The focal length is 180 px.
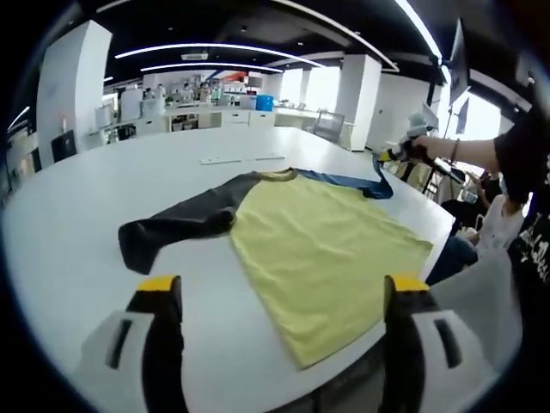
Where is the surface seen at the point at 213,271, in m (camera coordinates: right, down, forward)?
(-0.093, 0.091, 0.225)

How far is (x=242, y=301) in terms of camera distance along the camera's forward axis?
0.196 meters

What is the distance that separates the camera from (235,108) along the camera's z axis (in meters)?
2.322

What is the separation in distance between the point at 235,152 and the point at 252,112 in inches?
76.72

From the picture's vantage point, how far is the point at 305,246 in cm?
28.8

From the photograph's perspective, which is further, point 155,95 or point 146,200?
point 155,95

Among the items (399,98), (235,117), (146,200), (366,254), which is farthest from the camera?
(399,98)

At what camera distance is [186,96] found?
3.893 metres

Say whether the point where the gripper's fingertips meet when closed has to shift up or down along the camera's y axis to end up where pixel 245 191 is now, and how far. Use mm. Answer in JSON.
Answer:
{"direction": "up", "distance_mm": 80}

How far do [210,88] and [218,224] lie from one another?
18.578 feet

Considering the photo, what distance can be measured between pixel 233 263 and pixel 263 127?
106.6 centimetres

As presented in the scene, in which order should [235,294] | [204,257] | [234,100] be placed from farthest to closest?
[234,100]
[204,257]
[235,294]

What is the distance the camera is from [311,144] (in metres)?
0.892

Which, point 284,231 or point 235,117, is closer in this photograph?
point 284,231

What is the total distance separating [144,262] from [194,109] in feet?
8.759

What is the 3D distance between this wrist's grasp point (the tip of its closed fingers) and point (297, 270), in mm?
132

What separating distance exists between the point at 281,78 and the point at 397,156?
291.80 inches

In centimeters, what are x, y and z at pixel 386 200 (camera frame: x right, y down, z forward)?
(31.3, -1.4, 48.6)

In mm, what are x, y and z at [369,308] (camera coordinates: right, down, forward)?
(120, 141, 199)

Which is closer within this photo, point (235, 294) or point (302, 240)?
point (235, 294)

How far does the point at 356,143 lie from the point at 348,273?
4.686 metres

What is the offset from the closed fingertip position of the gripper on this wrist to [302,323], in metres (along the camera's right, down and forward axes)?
(0.026, 0.087, 0.055)

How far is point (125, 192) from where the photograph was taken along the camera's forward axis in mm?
337

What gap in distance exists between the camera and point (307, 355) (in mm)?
145

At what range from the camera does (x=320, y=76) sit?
488.5cm

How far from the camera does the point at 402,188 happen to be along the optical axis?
0.608m

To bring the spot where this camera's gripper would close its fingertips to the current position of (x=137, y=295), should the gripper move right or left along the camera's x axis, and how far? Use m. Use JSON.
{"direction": "left", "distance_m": 0.076}
